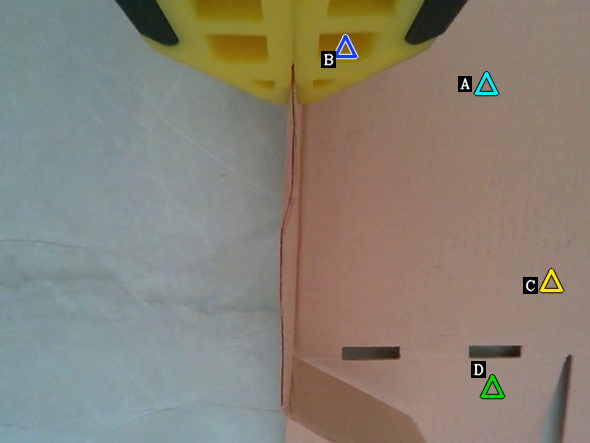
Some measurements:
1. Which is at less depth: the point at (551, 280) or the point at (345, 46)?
the point at (345, 46)
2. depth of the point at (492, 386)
approximately 0.131 meters
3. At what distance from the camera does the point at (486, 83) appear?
approximately 0.119 meters
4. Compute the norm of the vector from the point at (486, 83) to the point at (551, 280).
approximately 0.072 meters
